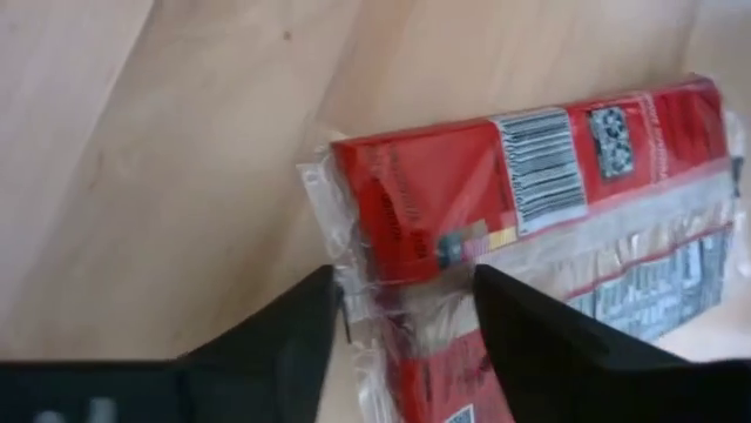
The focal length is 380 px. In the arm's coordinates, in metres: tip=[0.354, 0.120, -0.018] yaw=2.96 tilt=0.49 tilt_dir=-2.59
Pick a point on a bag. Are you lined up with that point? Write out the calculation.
Bag: at (516, 200)
Spot straight below the gripper: (409, 278)
Gap right in the picture ≈ 0.022 m
Gap up in the picture ≈ 0.023 m
Picture right, in the arm's axes = (cos(yaw), sin(yaw)) = (cos(2.96), sin(2.96)) = (-0.984, 0.181)
Picture up, in the arm's axes = (-sin(yaw), cos(yaw)) = (-0.181, -0.984)
Move = gap right · picture right + gap up · picture up = 0.022 · (-0.984, 0.181) + 0.023 · (-0.181, -0.984) = (-0.026, -0.019) m
New position = tip + move = (0.354, 0.120) + (-0.026, -0.019) = (0.328, 0.101) m
Distance to move = √((-0.026)² + (-0.019)²) = 0.032 m
Lined up (within 0.02 m)? 0.032 ≥ 0.02, so no
